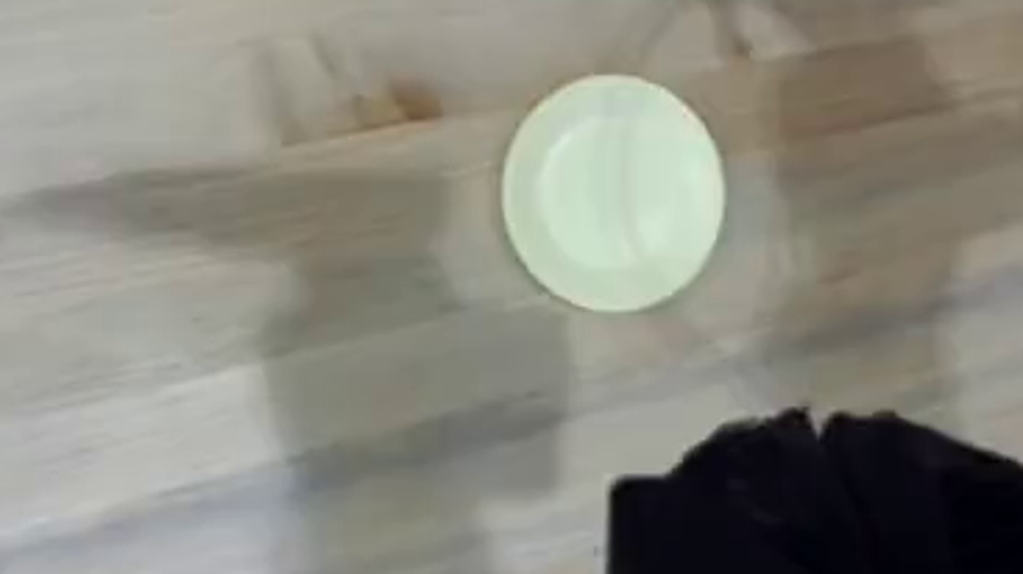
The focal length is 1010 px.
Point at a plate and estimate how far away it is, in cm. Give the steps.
Pixel: (614, 168)
Edges: (613, 76), (613, 310)
Apparent size = 310 - 76 = 234 px
Physical size ≈ 11.4 cm
Distance from the camera = focal length × physical size / apparent size = 1010 × 11.4 / 234 = 49.2 cm
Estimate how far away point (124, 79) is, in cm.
43.2
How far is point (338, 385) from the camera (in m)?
0.470
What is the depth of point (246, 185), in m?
0.450
